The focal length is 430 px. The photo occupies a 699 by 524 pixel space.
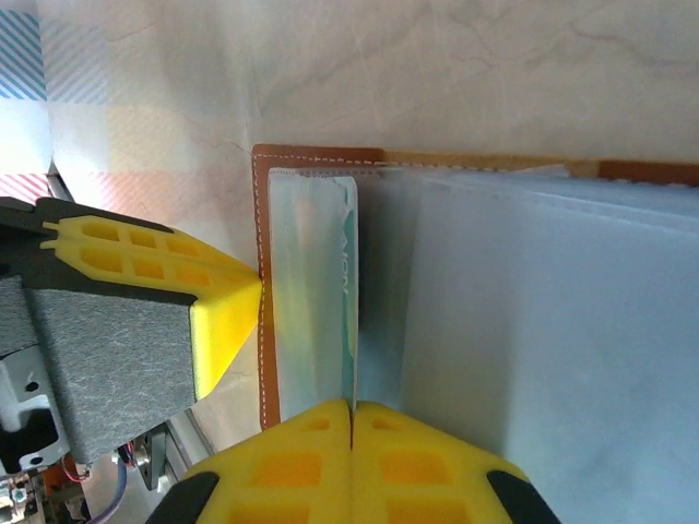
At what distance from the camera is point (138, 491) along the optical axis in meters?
0.345

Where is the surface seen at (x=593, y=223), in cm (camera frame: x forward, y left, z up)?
(6.2, -3.6, 0.6)

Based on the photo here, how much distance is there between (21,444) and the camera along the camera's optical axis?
4.30 inches

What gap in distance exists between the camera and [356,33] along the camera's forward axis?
0.098m

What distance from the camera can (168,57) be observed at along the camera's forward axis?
18.2 cm

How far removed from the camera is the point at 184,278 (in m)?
0.121

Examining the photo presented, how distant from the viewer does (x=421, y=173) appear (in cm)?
8.6

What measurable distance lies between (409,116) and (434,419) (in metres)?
0.064

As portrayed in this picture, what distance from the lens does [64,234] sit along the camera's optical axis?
0.113 m

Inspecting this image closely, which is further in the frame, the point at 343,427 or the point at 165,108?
the point at 165,108

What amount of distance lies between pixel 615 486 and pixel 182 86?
18.8 cm

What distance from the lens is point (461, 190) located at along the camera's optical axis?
0.257ft

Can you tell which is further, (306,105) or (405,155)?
(306,105)

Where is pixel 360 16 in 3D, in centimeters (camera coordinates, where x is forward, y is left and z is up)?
(9.6, -0.4, 5.5)

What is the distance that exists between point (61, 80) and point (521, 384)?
439 mm

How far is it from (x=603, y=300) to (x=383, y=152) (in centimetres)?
5.5

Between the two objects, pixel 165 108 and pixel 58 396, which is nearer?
pixel 58 396

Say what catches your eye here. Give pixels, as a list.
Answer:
- clear pocket (546,328)
